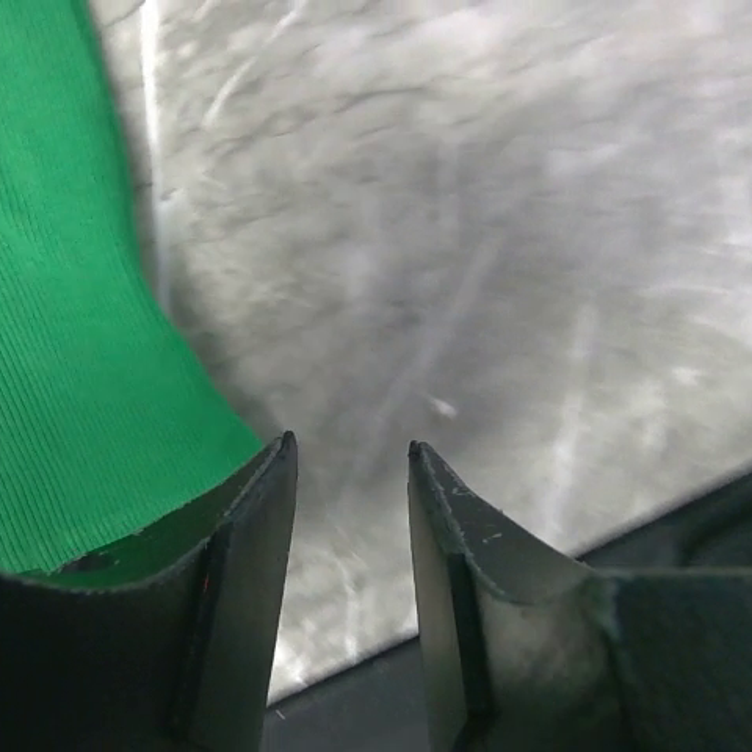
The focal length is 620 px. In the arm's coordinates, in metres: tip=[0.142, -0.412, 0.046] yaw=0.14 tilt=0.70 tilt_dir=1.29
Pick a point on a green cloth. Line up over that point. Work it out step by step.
Green cloth: pixel (52, 419)
Spot straight below the gripper: (321, 416)
Error right in the picture ≈ -0.069 m
Error up in the picture ≈ 0.007 m
Picture right, in the arm's axes = (cos(yaw), sin(yaw)) = (cos(0.14), sin(0.14)) = (0.990, 0.140)
Picture up, in the arm's axes = (-sin(yaw), cos(yaw)) = (-0.140, 0.990)
Move = error right × picture right + error up × picture up = -0.069 × (0.990, 0.140) + 0.007 × (-0.140, 0.990) = (-0.069, -0.003) m
Goal = tip + move = (0.142, -0.412) + (-0.069, -0.003) = (0.073, -0.415) m
Length of the move = √((-0.069)² + (-0.003)²) = 0.069 m
Lined up already (within 0.02 m)? 0.069 ≥ 0.02, so no
